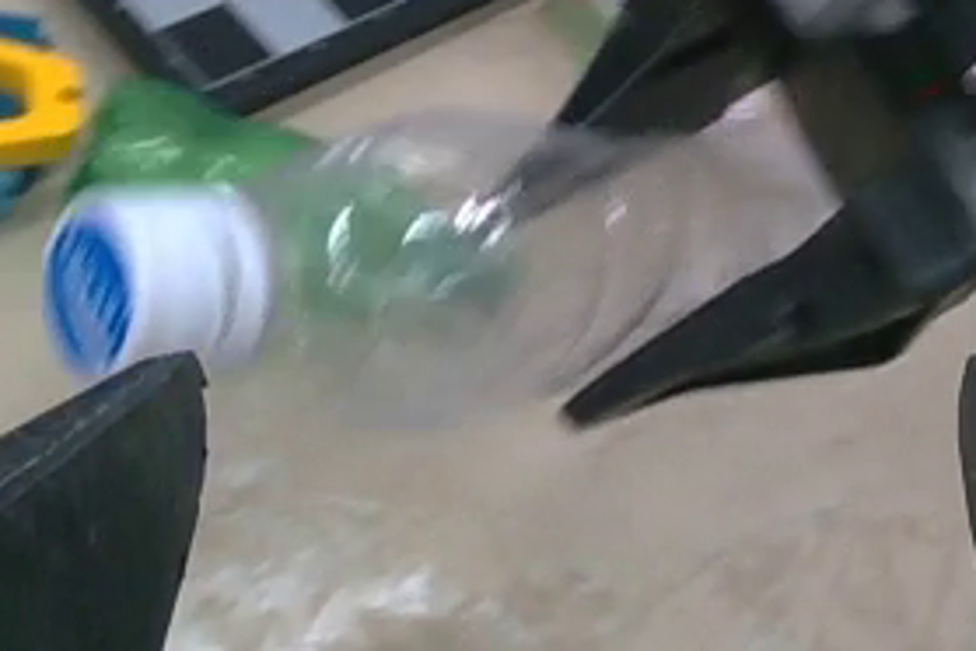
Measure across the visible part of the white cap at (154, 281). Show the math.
Real size ≈ 3.5 cm
Endpoints: (43, 285), (270, 277)
Size in pixels = √((270 - 43)² + (285 - 277)²) = 227 px
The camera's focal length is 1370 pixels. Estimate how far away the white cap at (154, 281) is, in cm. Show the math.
Distance from the camera = focal length × real size / size in pixels = 1370 × 3.5 / 227 = 21.1 cm
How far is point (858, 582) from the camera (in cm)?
52.7
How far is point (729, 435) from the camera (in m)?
0.55
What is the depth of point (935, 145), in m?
0.23
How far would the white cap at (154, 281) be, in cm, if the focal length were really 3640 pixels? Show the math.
Distance from the camera = focal length × real size / size in pixels = 3640 × 3.5 / 227 = 56.1 cm
